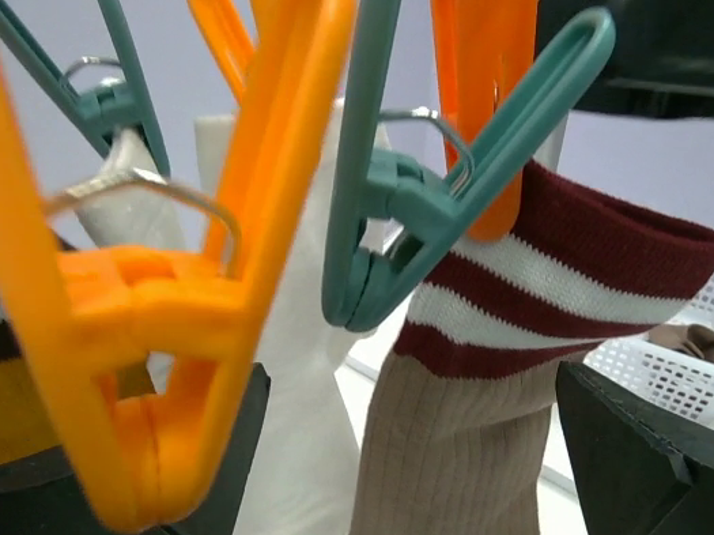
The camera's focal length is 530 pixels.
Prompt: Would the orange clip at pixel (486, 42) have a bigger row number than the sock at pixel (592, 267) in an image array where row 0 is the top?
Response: no

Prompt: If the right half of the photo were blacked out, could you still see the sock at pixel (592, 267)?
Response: no

